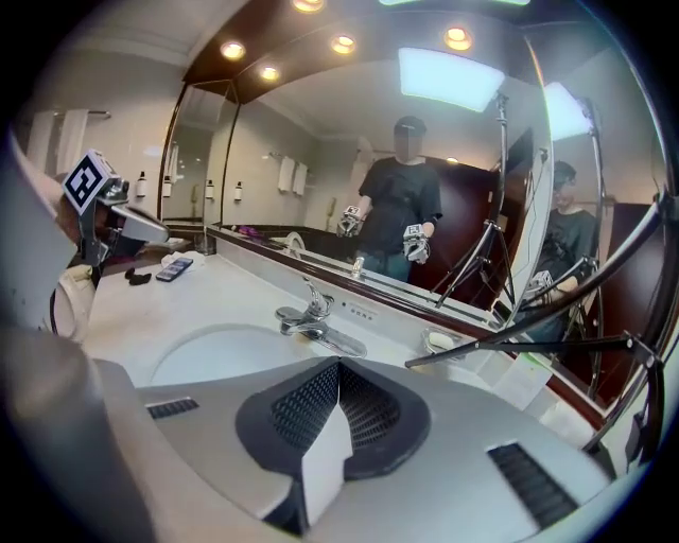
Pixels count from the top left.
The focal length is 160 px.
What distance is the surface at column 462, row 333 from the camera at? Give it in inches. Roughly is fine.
12 in
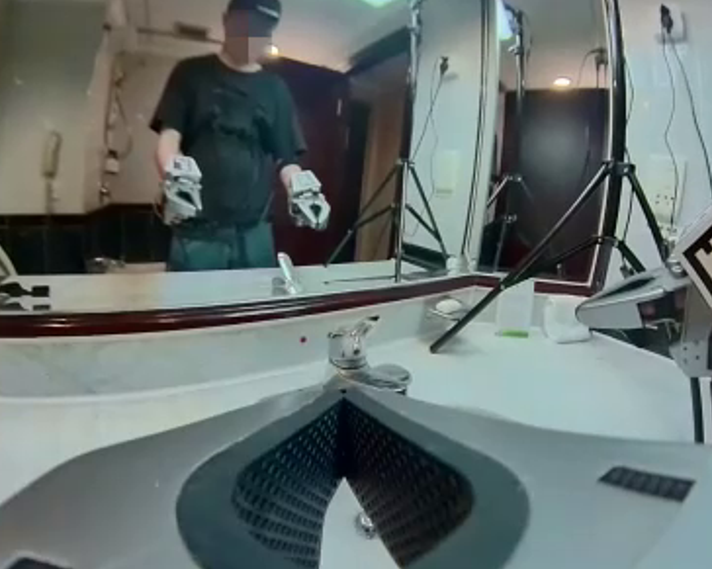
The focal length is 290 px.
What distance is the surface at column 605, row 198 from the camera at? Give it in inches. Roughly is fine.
24 in
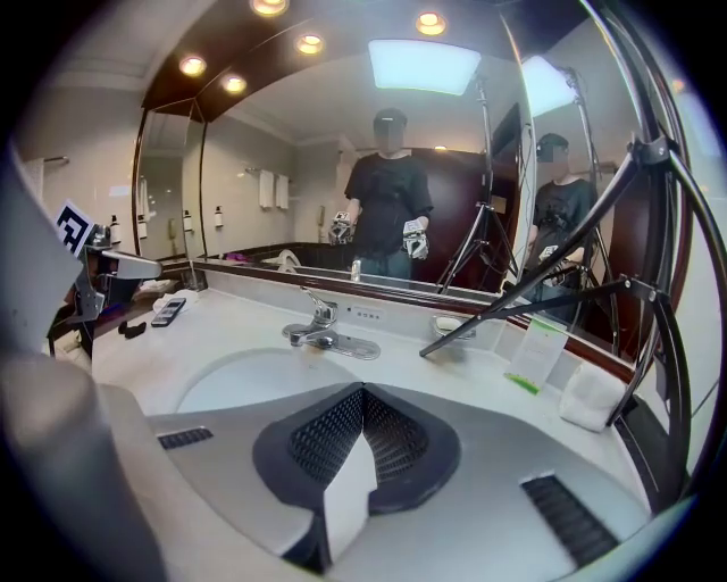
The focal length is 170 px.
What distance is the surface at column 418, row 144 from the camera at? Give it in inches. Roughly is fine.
53 in
